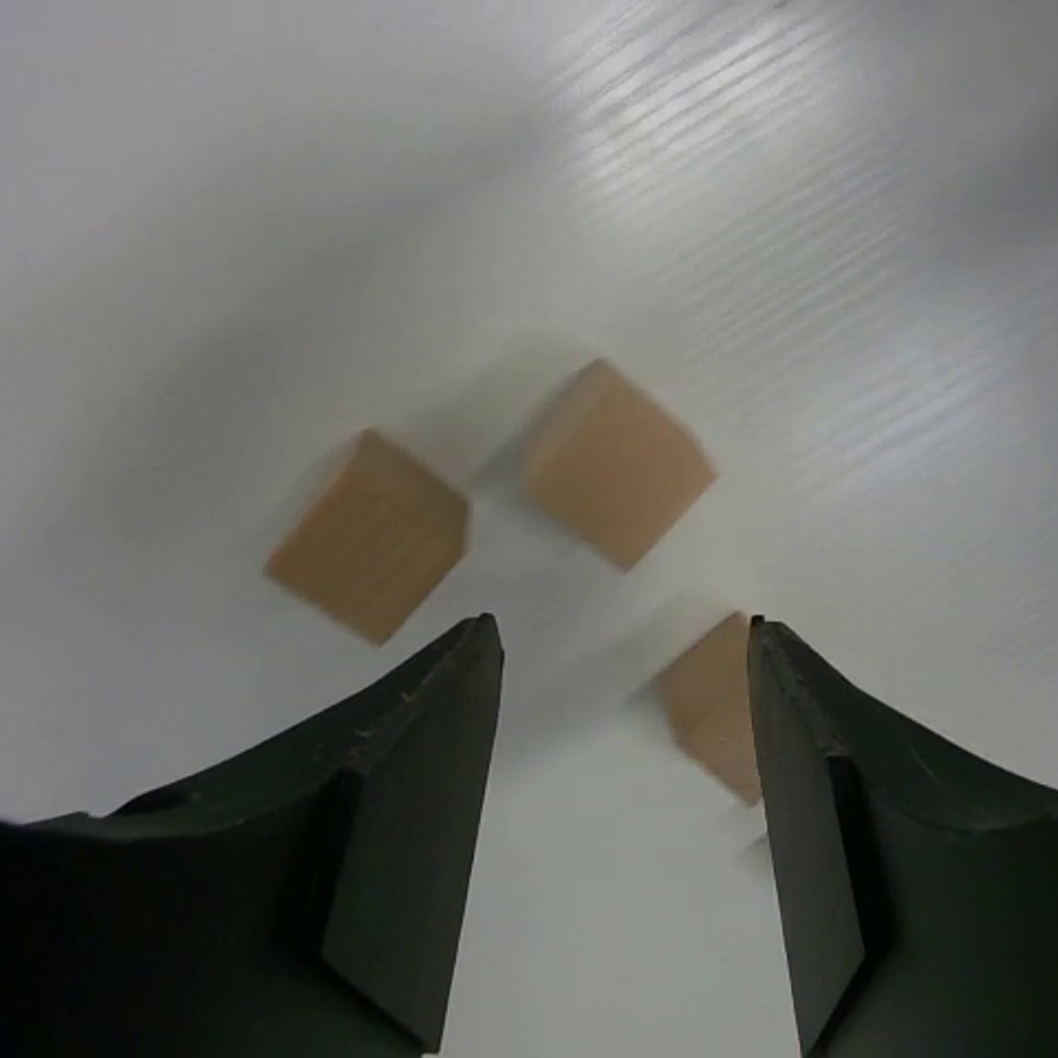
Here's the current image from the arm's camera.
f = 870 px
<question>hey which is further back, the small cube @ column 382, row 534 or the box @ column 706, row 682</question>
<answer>The box.</answer>
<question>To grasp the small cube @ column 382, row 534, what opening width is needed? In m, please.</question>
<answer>0.029 m.</answer>
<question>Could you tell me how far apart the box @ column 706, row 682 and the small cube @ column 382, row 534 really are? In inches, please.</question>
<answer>3.4 in.</answer>
